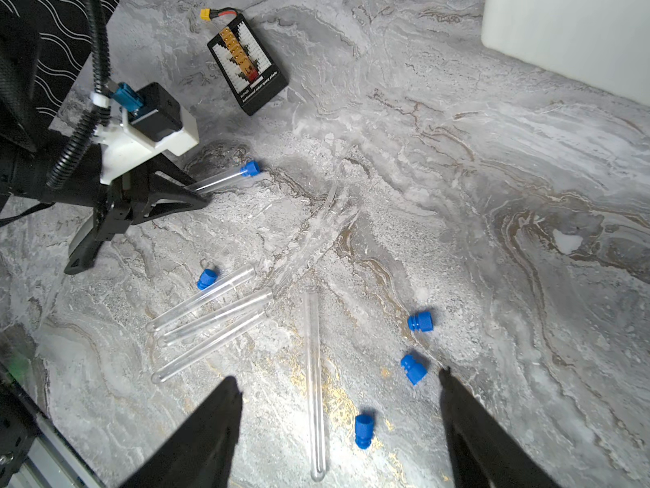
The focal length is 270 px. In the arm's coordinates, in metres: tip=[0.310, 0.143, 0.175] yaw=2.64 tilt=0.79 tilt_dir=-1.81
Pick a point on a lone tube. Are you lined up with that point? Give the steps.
Lone tube: pixel (315, 389)
Where the gripper would land if it went straight down: (390, 354)
Error right in the image ≈ -0.073 m
Error up in the image ≈ -0.031 m
Image right, in the arm's axes = (cos(yaw), sin(yaw)) = (cos(2.64), sin(2.64)) = (-0.877, 0.481)
Image up, in the arm's axes = (-sin(yaw), cos(yaw)) = (-0.481, -0.877)
Move = error right * image right + error up * image up = -0.073 * (-0.877, 0.481) + (-0.031) * (-0.481, -0.877) = (0.079, -0.008) m
New position = tip + move = (0.310, 0.143) + (0.079, -0.008) = (0.389, 0.135) m
Length of the move = sqrt(0.079^2 + (-0.008)^2) = 0.079 m
Lined up (within 0.02 m)? 0.079 >= 0.02, so no
